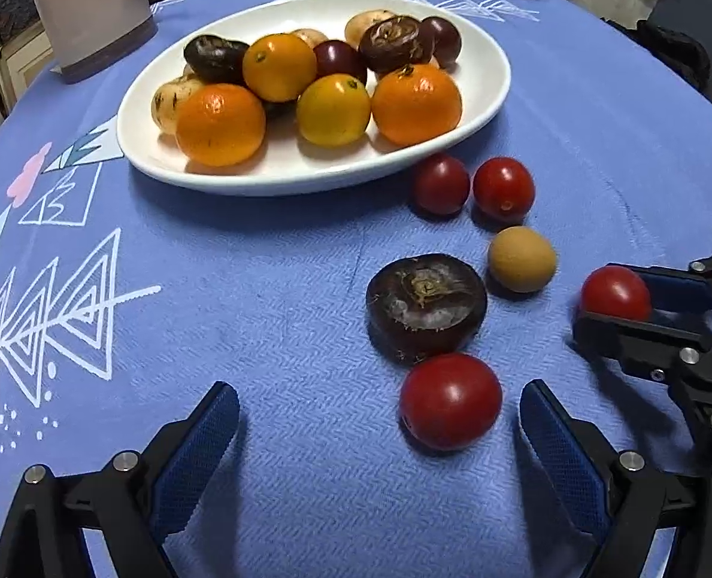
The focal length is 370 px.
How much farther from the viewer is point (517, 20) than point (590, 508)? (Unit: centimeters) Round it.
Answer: 25cm
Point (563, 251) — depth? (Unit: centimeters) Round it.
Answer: 15cm
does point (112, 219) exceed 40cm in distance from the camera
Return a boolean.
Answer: False
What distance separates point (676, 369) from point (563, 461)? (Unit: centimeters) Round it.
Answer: 5cm
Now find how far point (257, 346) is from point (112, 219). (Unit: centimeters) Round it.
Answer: 13cm
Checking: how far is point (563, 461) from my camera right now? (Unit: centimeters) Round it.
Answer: 8cm
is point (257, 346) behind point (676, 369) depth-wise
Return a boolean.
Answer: True
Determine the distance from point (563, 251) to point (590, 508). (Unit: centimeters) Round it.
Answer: 13cm
